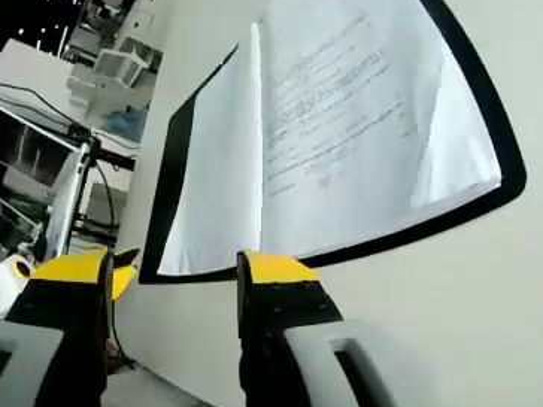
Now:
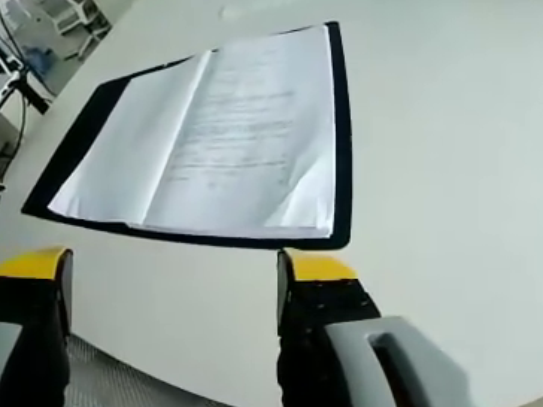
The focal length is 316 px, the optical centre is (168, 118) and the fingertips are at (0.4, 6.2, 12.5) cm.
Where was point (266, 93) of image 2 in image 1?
[336, 32]
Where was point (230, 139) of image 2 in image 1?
[322, 111]
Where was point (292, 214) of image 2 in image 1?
[442, 174]
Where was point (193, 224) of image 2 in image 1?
[320, 241]
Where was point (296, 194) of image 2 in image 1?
[435, 144]
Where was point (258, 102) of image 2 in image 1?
[333, 47]
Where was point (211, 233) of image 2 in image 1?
[345, 244]
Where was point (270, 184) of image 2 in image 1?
[395, 145]
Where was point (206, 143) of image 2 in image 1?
[297, 131]
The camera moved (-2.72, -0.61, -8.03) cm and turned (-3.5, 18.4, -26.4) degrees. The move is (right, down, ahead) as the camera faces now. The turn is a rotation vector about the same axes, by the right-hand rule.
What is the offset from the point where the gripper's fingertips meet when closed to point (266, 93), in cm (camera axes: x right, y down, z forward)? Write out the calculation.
Match in image 1: (336, 32)
Lens distortion: too large to triangulate
Depth ~ 35.0 cm
Right of the camera ~ 11.3 cm
Down from the camera ~ -2.9 cm
Offset = (right, down, depth) - fingertips = (11.3, -2.9, 35.0) - (0.4, 6.2, 12.5) = (10.9, -9.1, 22.5) cm
Between the fingers? no
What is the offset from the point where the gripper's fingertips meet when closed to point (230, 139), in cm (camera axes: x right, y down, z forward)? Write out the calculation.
Match in image 1: (322, 111)
Lens distortion: too large to triangulate
Depth ~ 32.8 cm
Right of the camera ~ 6.6 cm
Down from the camera ~ 2.2 cm
Offset = (right, down, depth) - fingertips = (6.6, 2.2, 32.8) - (0.4, 6.2, 12.5) = (6.2, -4.0, 20.3) cm
Between the fingers? no
